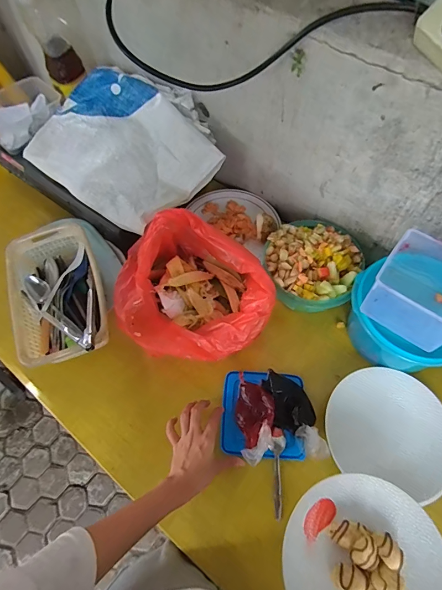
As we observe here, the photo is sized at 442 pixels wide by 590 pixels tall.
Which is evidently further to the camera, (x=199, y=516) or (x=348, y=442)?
(x=348, y=442)

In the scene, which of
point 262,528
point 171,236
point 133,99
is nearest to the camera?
point 262,528

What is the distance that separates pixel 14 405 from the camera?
1.377 meters

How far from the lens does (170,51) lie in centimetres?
67.0

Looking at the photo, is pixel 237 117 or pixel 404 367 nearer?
pixel 404 367

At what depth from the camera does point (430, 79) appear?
0.432 meters

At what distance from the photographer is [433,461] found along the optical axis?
0.544m

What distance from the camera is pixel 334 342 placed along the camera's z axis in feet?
2.190

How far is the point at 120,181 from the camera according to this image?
27.86 inches

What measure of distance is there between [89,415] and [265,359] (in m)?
0.329

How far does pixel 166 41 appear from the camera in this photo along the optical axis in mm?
662

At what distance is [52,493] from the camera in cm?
125.2

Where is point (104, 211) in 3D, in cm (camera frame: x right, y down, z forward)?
(-22.2, -16.0, 68.5)

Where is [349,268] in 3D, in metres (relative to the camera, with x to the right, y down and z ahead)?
(0.242, -0.050, 0.666)

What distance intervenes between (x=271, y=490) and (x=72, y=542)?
0.965ft

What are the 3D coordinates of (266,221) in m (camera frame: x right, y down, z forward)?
(0.096, -0.154, 0.742)

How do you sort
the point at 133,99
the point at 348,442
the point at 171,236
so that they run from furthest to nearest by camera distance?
the point at 133,99 > the point at 171,236 > the point at 348,442

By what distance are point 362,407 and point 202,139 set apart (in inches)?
22.78

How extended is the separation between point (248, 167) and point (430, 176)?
0.374 metres

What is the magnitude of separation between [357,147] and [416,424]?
1.497 feet

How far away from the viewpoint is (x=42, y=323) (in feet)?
2.067

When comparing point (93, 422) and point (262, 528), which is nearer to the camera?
point (262, 528)

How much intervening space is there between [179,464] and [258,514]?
0.144m
